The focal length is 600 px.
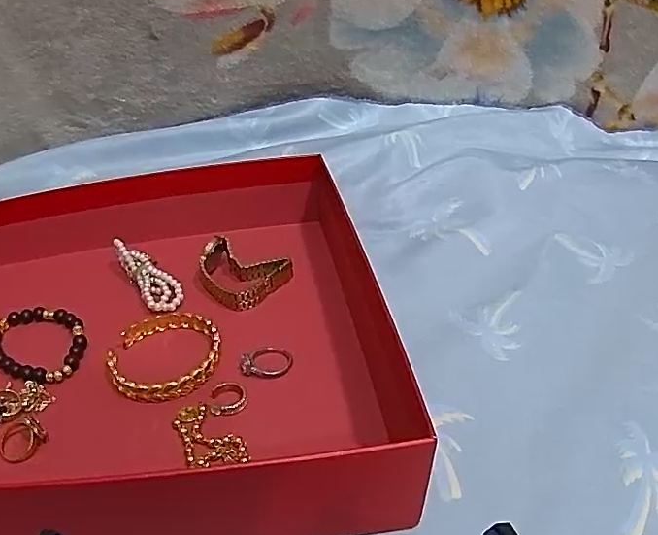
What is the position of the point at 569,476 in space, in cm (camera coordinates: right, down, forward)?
(10.0, 8.1, 22.2)

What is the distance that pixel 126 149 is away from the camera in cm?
46.5

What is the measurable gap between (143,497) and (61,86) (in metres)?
0.407

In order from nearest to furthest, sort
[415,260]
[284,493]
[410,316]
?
1. [284,493]
2. [410,316]
3. [415,260]

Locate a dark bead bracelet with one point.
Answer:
(36,344)

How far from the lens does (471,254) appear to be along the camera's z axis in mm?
355

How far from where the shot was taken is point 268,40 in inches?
17.97

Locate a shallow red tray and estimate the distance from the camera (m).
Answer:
(128, 517), 0.178 m

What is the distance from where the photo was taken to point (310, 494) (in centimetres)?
18.5

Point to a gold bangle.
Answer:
(164,361)

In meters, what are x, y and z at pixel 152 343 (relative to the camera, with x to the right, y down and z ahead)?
(-0.091, 0.038, 0.299)

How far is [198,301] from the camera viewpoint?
1.083ft

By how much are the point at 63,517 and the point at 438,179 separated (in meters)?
0.312

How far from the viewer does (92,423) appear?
0.252 m

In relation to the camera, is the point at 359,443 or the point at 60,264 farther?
the point at 60,264

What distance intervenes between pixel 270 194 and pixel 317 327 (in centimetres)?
11.5

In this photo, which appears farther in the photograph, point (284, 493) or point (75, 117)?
point (75, 117)

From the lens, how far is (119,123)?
49.8 cm

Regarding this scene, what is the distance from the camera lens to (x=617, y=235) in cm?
36.3

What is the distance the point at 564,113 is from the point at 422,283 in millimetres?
263
